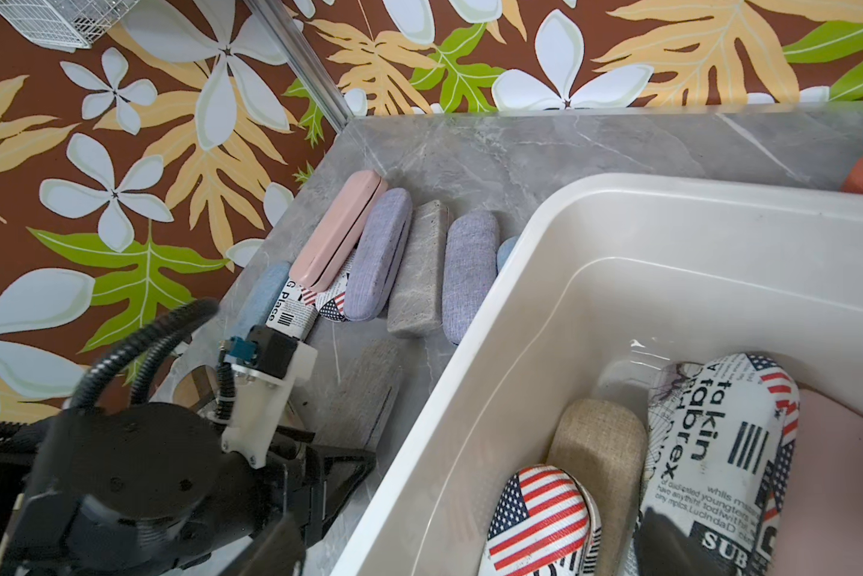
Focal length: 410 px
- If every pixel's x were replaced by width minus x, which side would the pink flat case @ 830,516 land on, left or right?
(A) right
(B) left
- B
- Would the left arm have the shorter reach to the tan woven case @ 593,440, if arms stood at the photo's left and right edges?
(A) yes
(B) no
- B
